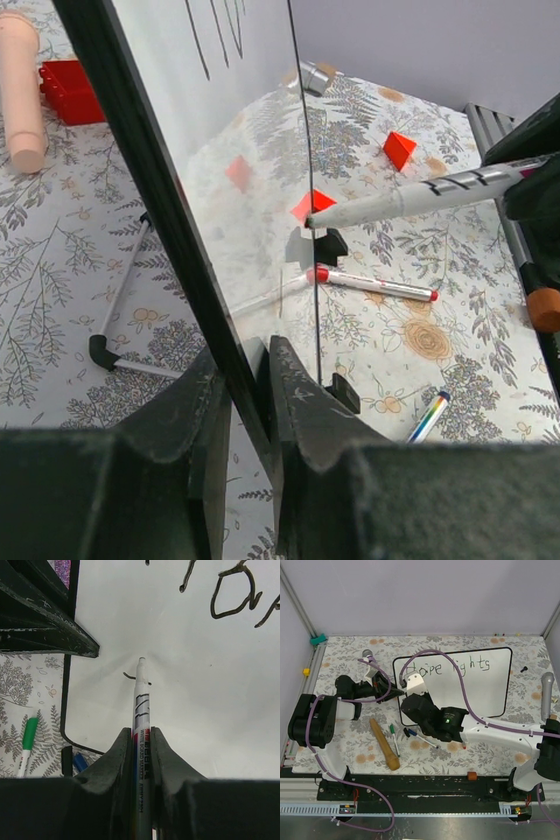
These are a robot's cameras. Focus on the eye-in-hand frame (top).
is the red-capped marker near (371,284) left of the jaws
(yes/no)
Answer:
No.
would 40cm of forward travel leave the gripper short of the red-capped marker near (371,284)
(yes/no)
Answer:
No.
